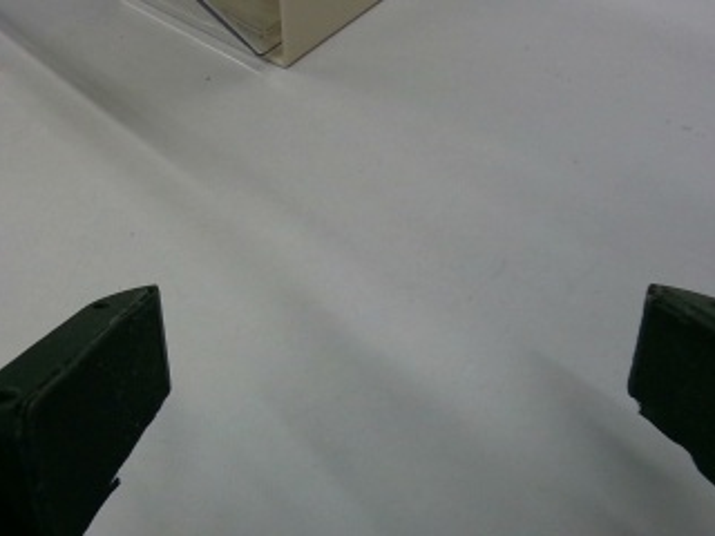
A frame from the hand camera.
Input: Distance of the spot at x=179, y=351 relative to the spot at x=412, y=481?
(A) 152 mm (B) 324 mm (C) 690 mm (D) 71 mm
Output: (D)
Input: How long would a straight line from the spot at x=61, y=128 to the spot at x=367, y=490 be?
(A) 286 mm (B) 191 mm (C) 128 mm
Output: (B)
Input: Is the gap between the camera and the spot at x=367, y=490 smaller than 61 mm?
(A) No (B) Yes
Output: (A)
Input: What's the camera depth reading for the spot at x=61, y=128?
(A) 43 mm (B) 94 mm (C) 434 mm (D) 202 mm
Output: (D)
Input: What is the distance between the spot at x=197, y=148 and the spot at x=530, y=356, measured point to point?
(A) 83 mm (B) 138 mm (C) 229 mm (D) 381 mm
Output: (B)
Input: Which is nearer to us in this shot, the spot at x=197, y=148 or the spot at x=412, y=481?
(A) the spot at x=412, y=481 (B) the spot at x=197, y=148
Output: (A)
